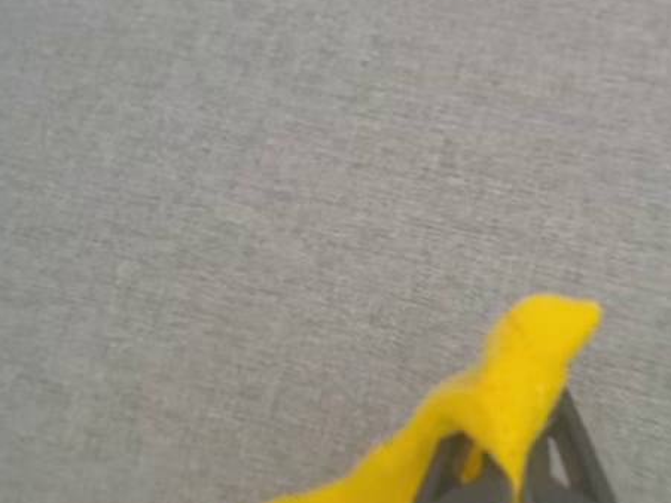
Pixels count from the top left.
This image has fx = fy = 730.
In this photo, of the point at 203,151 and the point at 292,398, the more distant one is the point at 203,151.
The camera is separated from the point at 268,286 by 163mm.
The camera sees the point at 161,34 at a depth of 198mm.
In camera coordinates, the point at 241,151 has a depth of 179mm.
